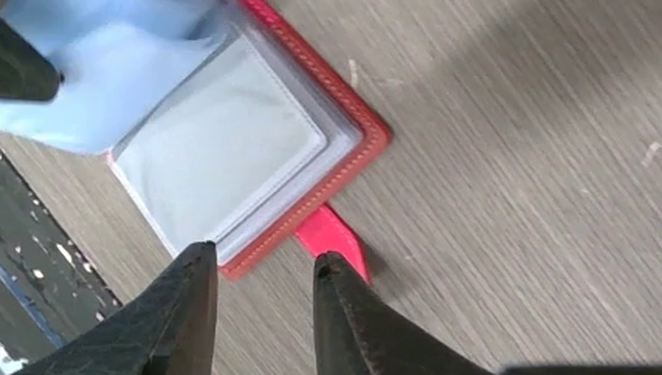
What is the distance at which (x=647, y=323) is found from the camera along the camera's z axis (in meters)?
0.231

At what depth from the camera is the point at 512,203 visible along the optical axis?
0.757 feet

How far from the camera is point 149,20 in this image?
208 mm

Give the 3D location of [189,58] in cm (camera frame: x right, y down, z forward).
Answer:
(-4.9, -4.4, 22.6)

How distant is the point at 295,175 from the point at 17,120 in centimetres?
9.7

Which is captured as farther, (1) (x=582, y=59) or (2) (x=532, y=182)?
(2) (x=532, y=182)

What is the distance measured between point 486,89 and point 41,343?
0.282 metres

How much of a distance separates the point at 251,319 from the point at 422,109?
129mm

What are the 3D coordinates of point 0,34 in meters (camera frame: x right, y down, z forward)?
(-0.091, -0.042, 0.177)

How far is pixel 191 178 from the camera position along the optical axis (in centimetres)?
24.8

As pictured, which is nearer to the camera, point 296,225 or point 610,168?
point 610,168

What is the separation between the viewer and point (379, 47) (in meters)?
0.224

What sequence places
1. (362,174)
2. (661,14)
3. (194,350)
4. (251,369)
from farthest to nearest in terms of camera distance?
(251,369), (362,174), (661,14), (194,350)

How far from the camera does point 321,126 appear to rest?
8.92 inches

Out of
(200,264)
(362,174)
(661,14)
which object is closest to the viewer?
(200,264)

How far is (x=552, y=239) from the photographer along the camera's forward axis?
0.231m

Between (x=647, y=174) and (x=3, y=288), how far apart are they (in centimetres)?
31.5

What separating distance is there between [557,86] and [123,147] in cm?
15.7

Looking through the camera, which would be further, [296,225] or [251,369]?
[251,369]

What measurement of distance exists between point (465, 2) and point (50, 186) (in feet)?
0.698

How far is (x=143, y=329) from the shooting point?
0.309ft

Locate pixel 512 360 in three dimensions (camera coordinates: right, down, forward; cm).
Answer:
(6.7, 6.5, 25.8)

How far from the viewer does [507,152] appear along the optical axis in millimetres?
224
